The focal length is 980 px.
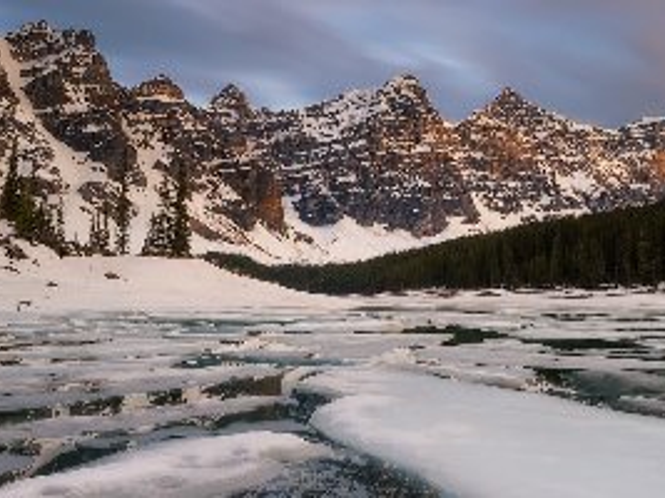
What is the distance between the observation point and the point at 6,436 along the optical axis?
7.88m

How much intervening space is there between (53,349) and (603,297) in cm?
6460

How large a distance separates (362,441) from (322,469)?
107cm

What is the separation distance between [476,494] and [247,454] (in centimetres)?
187

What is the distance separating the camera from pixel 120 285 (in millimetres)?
47018

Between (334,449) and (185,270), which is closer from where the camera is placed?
(334,449)

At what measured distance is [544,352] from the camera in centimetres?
1843

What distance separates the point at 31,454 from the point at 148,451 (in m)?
0.86

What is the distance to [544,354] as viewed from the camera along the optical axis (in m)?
17.7

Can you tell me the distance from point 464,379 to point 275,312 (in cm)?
2581

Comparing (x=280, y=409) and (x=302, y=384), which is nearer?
(x=280, y=409)

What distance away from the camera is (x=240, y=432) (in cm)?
833

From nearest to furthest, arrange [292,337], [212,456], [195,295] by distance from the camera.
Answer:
1. [212,456]
2. [292,337]
3. [195,295]

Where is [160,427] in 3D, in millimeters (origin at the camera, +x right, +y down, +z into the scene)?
(-1505, 1559, 8592)

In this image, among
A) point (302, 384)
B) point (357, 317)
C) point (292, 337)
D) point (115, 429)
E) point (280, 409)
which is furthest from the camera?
point (357, 317)

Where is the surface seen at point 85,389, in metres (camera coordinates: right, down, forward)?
(-2.86, 1.63, 11.37)

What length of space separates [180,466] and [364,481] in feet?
4.06

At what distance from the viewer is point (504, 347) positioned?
20.0 metres

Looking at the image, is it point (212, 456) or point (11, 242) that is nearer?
point (212, 456)

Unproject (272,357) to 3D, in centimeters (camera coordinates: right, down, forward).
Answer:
(-100, 180, 1633)

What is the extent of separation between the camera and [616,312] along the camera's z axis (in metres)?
46.1

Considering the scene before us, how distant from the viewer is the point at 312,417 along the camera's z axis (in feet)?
30.4

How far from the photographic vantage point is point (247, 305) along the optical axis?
46901mm
